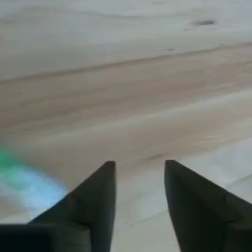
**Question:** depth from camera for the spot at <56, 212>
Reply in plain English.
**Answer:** The camera sees the spot at <56, 212> at a depth of 6.2 centimetres.

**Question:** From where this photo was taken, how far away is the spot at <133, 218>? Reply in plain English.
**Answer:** The spot at <133, 218> sits 18.5 centimetres from the camera.

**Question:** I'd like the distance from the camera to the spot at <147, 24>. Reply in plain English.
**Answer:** The depth of the spot at <147, 24> is 13.2 centimetres.

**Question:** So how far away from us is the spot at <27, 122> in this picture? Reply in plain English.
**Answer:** The estimated depth of the spot at <27, 122> from the camera is 12.2 centimetres.

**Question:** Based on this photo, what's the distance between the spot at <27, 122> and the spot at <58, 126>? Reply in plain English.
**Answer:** distance from the spot at <27, 122> to the spot at <58, 126> is roughly 1.6 centimetres

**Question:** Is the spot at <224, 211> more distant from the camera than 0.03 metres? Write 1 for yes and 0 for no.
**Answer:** 1

